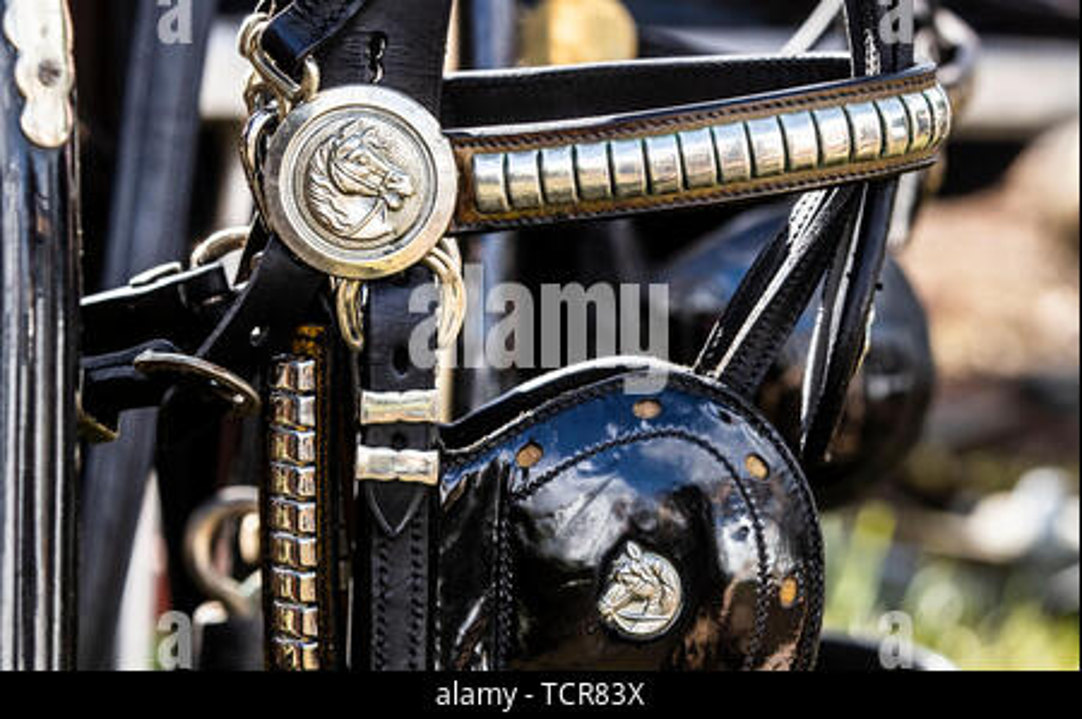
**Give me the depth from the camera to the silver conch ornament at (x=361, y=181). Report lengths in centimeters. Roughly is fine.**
69 cm.

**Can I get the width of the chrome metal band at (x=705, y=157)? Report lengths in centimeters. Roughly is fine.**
2 cm.

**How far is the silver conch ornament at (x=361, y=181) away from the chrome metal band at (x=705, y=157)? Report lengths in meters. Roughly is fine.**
0.10 m.

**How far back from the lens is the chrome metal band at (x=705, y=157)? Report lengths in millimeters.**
706 mm.

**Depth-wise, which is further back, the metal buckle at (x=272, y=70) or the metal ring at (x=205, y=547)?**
The metal ring.

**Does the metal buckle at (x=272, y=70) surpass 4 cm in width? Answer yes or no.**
No.

